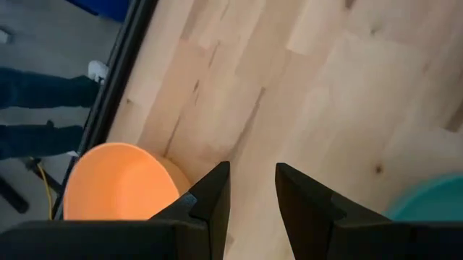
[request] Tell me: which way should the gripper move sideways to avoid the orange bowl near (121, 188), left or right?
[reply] right
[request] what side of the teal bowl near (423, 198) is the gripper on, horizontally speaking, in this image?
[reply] left
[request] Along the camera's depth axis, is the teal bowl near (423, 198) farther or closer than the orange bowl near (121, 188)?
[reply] closer
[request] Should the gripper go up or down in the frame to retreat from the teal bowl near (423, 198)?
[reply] up
